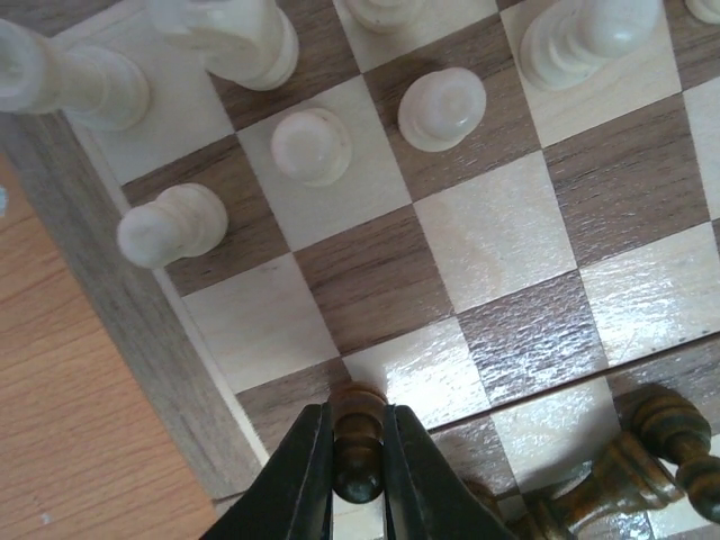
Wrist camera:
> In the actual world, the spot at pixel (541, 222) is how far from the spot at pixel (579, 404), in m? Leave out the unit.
0.050
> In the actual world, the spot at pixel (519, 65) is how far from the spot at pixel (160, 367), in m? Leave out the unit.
0.112
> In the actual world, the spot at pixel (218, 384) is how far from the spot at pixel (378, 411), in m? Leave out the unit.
0.044
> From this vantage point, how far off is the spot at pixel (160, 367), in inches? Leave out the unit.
4.5
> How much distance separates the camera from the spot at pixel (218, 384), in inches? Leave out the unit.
4.6
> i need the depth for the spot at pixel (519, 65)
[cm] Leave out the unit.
9.2
